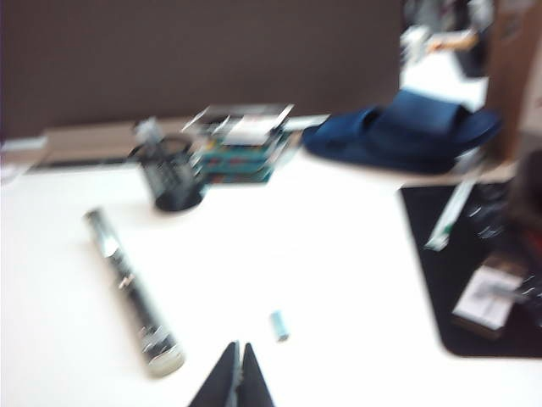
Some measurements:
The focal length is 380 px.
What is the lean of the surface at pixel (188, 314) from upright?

approximately 90°

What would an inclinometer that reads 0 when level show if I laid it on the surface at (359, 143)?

approximately 78°

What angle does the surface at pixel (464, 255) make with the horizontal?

approximately 1°

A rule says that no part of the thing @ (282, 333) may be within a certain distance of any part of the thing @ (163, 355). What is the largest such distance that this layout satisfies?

approximately 8.9 cm

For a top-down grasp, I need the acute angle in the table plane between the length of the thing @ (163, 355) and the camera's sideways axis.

approximately 58°

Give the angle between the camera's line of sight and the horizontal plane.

approximately 33°

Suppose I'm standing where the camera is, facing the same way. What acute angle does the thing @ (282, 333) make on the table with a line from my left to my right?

approximately 75°

